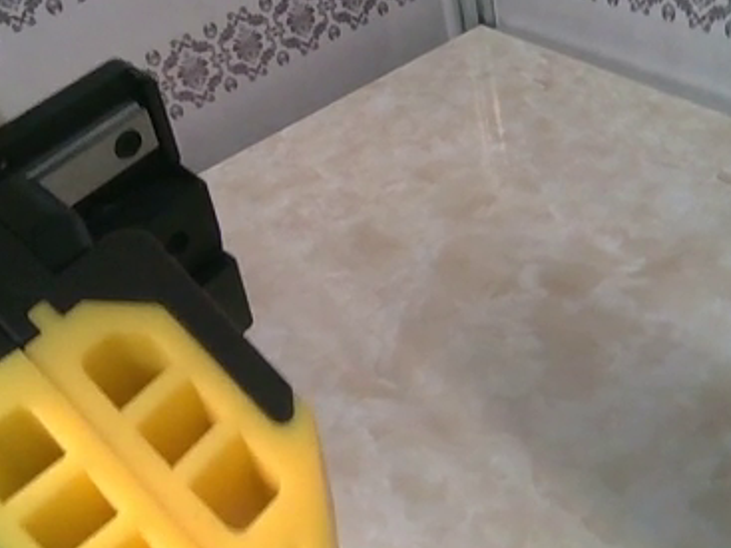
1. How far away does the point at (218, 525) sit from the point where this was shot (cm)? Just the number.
10.3
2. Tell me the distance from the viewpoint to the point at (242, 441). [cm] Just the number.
11.0
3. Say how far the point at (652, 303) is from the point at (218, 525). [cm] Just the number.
42.1
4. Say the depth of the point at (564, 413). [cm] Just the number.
43.2
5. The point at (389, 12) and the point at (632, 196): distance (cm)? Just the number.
37.8
